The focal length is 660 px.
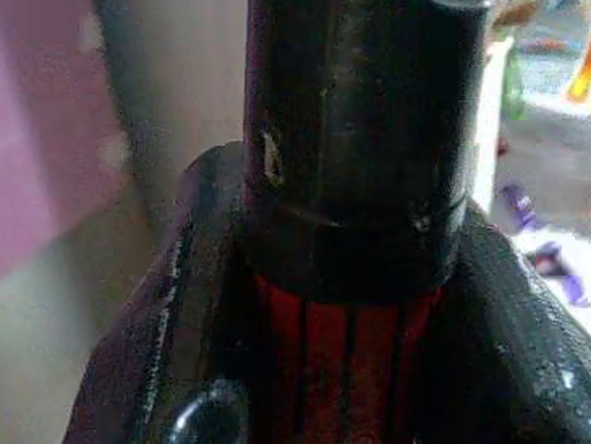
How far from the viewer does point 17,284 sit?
67.6cm

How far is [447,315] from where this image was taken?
0.225ft

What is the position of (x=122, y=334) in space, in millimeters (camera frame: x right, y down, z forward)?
(-16, 11, 63)

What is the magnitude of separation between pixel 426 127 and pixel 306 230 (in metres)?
0.01

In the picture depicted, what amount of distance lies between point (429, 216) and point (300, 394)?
2.5cm

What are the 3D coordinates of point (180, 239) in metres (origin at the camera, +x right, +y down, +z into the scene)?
(-0.013, 0.002, 0.073)

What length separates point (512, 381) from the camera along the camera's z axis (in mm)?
60

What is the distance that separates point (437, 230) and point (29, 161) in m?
0.65

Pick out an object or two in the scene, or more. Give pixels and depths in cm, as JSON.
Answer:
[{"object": "black cap", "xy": [366, 107], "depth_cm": 5.6}]

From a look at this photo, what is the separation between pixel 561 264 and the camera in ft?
4.31

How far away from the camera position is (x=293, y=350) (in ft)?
0.23

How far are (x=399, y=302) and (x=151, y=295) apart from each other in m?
0.02

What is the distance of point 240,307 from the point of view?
0.07 meters

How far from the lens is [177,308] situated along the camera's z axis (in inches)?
2.50

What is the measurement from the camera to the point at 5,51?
590 millimetres
